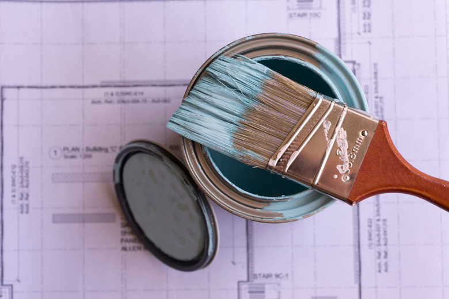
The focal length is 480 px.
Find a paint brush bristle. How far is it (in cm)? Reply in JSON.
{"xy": [242, 109], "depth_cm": 27.1}
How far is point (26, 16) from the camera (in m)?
0.364
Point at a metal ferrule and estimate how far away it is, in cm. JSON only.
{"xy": [326, 148], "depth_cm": 25.8}
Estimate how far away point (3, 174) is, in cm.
36.4
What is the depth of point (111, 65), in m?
0.362
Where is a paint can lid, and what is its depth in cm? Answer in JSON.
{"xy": [164, 206], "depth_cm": 32.4}
